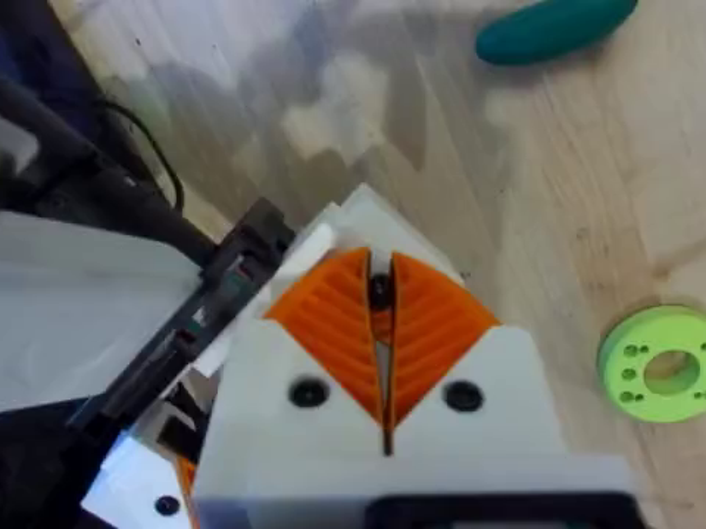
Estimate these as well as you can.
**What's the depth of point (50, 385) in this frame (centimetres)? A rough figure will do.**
16 centimetres

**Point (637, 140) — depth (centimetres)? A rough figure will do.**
33 centimetres

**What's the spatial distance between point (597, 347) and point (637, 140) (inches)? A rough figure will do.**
6 inches

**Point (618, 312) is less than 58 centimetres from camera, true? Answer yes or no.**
yes

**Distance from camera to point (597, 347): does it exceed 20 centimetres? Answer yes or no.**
yes

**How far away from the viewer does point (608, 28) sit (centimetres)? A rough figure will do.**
29 centimetres

